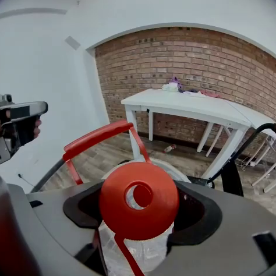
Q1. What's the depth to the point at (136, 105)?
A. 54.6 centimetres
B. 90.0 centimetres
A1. A

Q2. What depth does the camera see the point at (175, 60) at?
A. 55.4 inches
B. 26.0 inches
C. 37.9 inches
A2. B

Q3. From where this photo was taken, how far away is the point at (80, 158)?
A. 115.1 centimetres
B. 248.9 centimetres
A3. A

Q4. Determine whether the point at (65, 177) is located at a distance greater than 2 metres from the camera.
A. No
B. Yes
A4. A

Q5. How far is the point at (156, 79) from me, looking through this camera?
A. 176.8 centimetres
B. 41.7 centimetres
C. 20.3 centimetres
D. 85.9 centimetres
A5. D

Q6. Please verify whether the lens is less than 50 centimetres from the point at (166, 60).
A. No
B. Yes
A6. A

